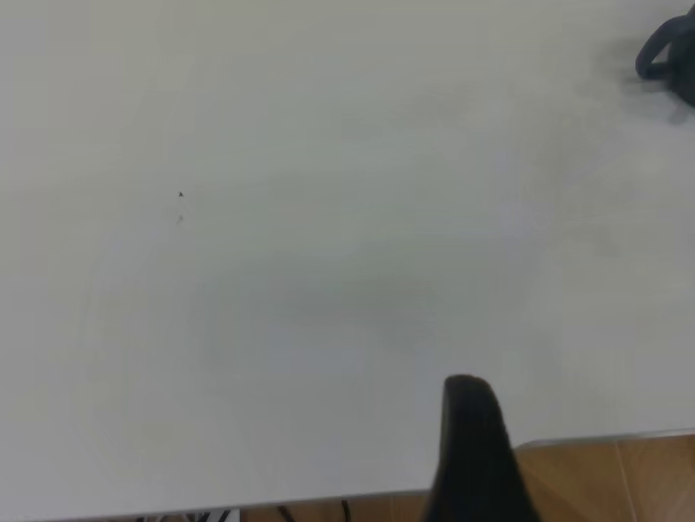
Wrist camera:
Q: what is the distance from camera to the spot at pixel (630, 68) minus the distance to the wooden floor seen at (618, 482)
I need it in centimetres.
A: -79.0 cm
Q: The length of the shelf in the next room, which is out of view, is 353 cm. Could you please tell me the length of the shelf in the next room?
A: The shelf in the next room is 353 cm long.
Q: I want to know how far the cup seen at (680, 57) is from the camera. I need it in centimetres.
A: 55.7 cm
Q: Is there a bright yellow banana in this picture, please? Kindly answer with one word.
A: No
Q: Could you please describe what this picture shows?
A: The picture looks down on a mostly empty white surface, with part of a dark object with a loop at the top right, a dark gripper finger at the bottom, and a brown floor below the surface's edge.
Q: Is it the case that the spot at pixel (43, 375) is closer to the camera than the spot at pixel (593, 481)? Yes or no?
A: yes
